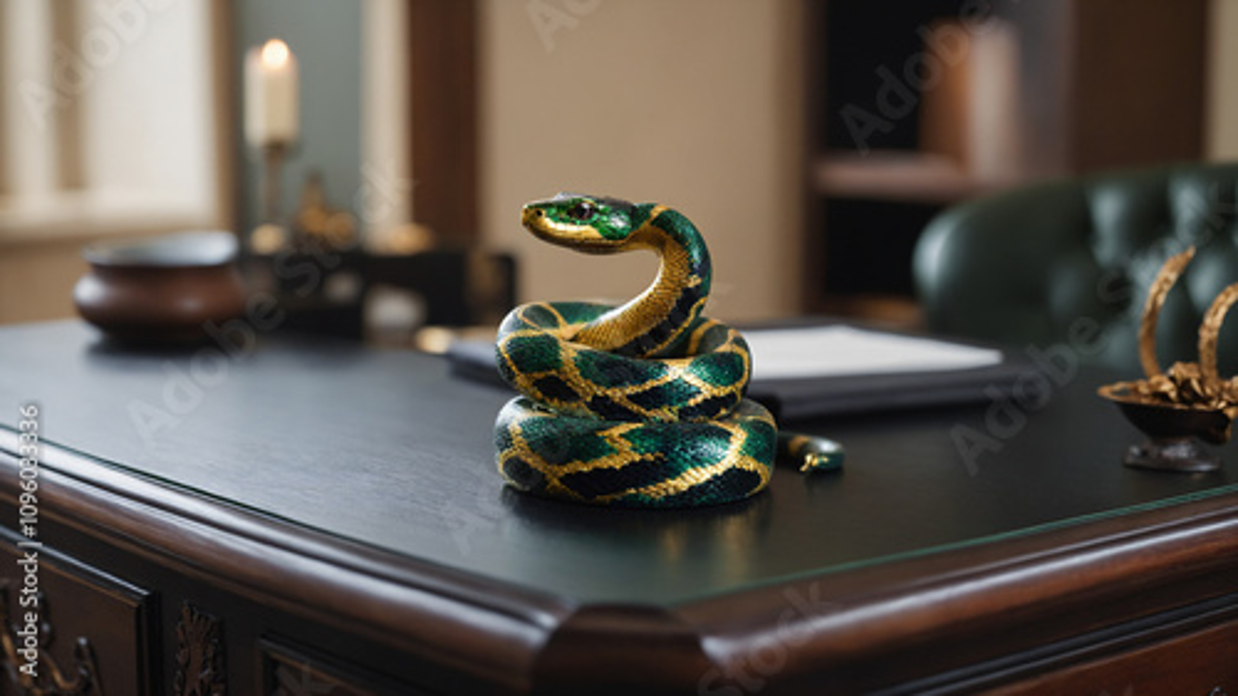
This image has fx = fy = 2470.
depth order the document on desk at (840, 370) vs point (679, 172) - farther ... point (679, 172)
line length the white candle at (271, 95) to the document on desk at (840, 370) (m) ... 1.39
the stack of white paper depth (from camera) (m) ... 1.77
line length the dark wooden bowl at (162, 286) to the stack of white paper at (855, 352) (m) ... 0.60
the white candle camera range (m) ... 2.91
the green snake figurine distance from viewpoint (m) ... 1.36
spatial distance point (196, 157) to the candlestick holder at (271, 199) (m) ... 0.46
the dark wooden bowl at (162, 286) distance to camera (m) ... 2.01
